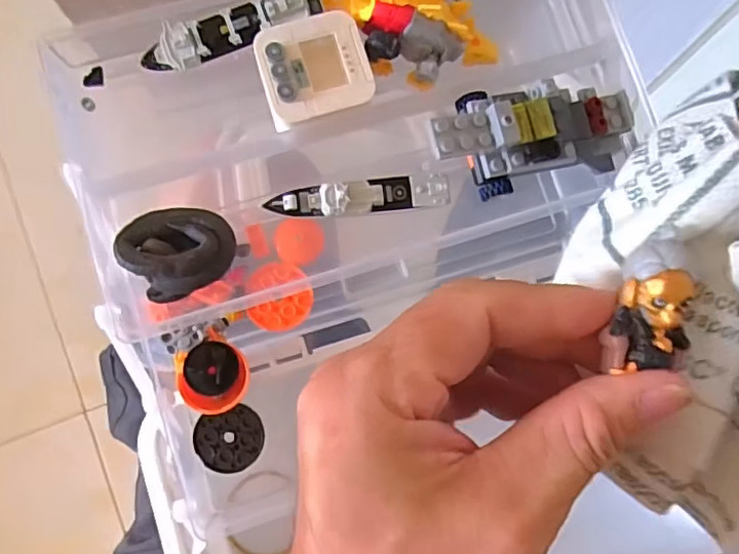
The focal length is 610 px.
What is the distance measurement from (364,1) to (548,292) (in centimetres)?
14.0

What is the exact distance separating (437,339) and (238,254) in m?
0.145

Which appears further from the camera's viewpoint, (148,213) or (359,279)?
(359,279)

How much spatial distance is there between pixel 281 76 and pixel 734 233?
0.544 ft

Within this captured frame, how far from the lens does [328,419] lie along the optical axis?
16.1cm

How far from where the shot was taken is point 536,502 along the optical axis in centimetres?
16.2

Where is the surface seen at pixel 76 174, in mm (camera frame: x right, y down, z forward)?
(-112, -39, 233)

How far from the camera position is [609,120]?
255 mm

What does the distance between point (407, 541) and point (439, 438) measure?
28 mm

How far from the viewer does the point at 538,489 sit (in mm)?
164

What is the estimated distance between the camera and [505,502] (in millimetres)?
162

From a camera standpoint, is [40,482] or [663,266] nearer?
[663,266]

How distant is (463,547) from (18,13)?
0.951 meters

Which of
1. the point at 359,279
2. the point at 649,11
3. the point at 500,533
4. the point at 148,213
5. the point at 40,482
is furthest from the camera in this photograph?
the point at 40,482

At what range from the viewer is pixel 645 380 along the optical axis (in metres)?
0.173

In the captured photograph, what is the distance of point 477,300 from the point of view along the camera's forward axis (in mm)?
172

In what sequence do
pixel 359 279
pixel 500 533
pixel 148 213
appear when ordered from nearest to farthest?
pixel 500 533
pixel 148 213
pixel 359 279

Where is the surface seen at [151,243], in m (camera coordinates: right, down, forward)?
(-0.083, -0.013, 0.232)

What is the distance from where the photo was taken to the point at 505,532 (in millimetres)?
158

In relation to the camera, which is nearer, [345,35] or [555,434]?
[555,434]

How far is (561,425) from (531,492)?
21 mm

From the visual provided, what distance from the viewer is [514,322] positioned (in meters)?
0.175

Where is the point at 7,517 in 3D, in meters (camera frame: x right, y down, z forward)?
(-0.523, 0.348, 0.878)
